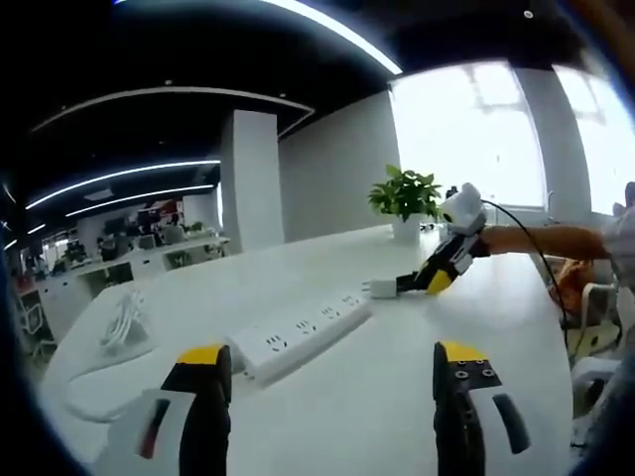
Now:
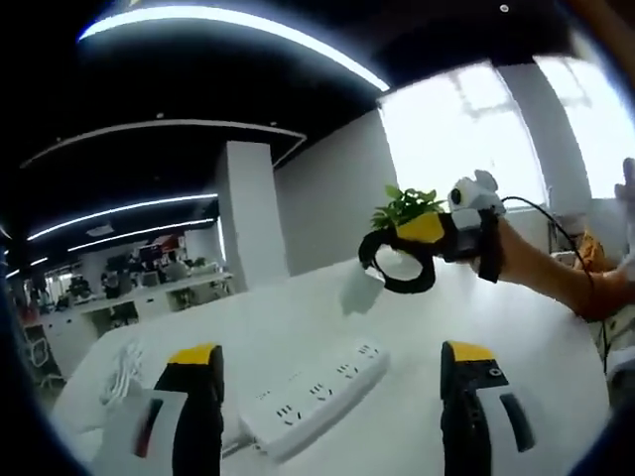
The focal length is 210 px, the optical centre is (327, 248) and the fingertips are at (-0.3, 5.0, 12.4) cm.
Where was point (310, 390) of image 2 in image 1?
[296, 325]
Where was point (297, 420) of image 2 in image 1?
[283, 348]
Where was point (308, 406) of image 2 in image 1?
[294, 337]
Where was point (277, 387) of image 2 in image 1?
[265, 322]
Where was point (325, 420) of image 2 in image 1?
[310, 351]
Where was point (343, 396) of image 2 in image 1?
[328, 332]
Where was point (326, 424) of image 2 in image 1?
[311, 354]
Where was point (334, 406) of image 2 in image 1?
[319, 339]
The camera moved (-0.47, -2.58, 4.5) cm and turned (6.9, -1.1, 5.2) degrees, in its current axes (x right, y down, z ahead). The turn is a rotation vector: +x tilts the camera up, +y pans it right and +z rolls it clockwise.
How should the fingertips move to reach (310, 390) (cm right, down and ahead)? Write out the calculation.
Same point in image 1: (296, 325)
Lens distortion: too large to triangulate
Depth by eye: about 18.6 cm
Right of the camera: about -1.9 cm
Down from the camera: about 15.0 cm
From the fingertips = (right, down, depth) - fingertips = (-1.9, 15.0, 18.6) - (-0.3, 5.0, 12.4) = (-1.6, 10.0, 6.2) cm
If I closed now, would that point be between the fingertips? no
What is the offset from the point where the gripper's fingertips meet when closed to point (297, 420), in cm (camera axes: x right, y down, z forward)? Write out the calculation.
Same point in image 1: (283, 348)
Lens distortion: too large to triangulate
Depth by eye: about 14.6 cm
Right of the camera: about -2.9 cm
Down from the camera: about 16.1 cm
From the fingertips = (right, down, depth) - fingertips = (-2.9, 16.1, 14.6) - (-0.3, 5.0, 12.4) = (-2.6, 11.1, 2.2) cm
If I closed now, would that point be between the fingertips? no
